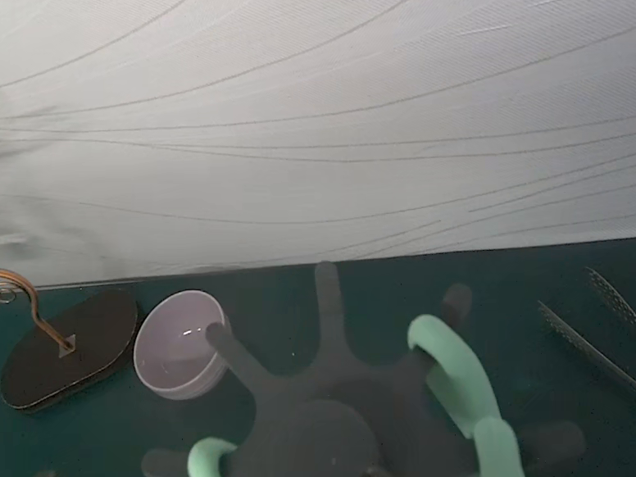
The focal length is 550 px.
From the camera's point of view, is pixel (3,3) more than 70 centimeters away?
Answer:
no
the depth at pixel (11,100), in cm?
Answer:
52.5 centimeters
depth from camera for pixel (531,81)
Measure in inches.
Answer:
18.9 inches
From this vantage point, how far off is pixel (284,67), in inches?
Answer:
18.8 inches
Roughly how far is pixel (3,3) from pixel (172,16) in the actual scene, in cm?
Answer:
15.9 centimeters
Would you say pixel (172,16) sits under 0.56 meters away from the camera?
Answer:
yes
